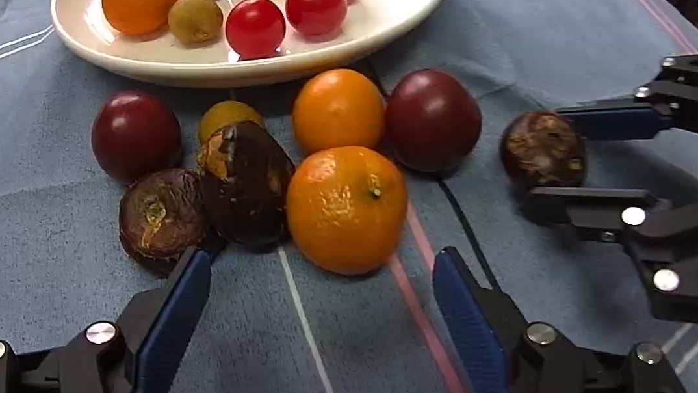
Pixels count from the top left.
(1) To get the dark shrivelled fruit at pixel [541, 146] out of the picture by the shortest sideways route, do I slide it left or right?
Solution: right
(2) If the big orange mandarin at pixel [346, 196] were exchanged with the dark shrivelled fruit at pixel [541, 146], would the big orange mandarin at pixel [346, 196] have to travel leftward in the camera's view?
Solution: no
(3) If you slide a sheet of paper up over the printed photo from its bottom edge, which of the red tomato at pixel [255, 26] or the dark shrivelled fruit at pixel [541, 146] gets hidden first?
Solution: the dark shrivelled fruit
